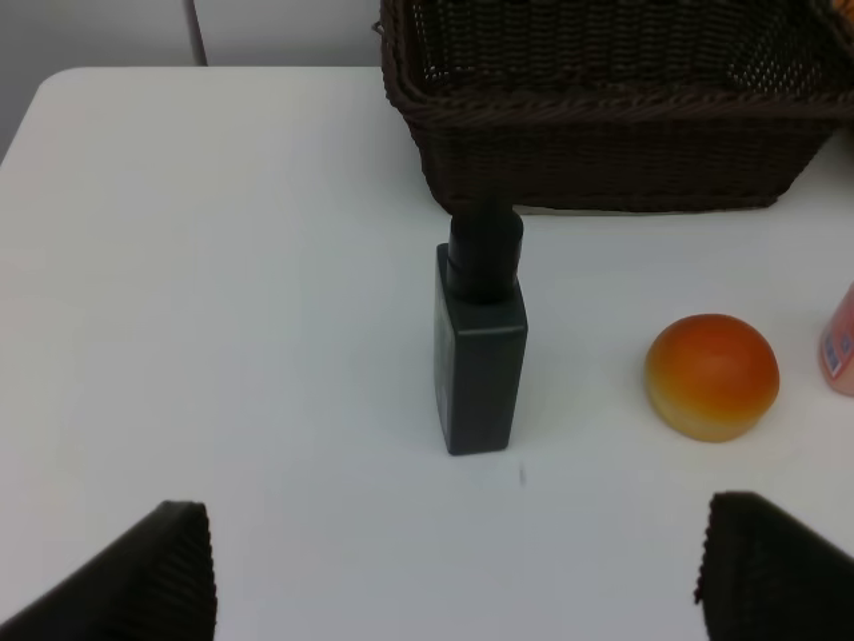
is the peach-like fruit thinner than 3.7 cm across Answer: no
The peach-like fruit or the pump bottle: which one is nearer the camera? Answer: pump bottle
